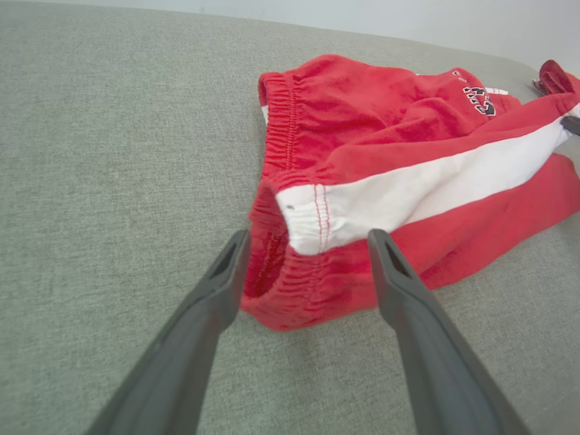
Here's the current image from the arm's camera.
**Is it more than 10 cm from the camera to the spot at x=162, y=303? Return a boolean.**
true

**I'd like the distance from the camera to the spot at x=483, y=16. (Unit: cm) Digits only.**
63.9

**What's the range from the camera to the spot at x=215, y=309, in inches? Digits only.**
3.1

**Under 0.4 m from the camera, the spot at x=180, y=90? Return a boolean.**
true

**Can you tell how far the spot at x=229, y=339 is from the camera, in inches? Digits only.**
5.3

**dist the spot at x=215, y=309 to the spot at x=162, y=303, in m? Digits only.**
0.072

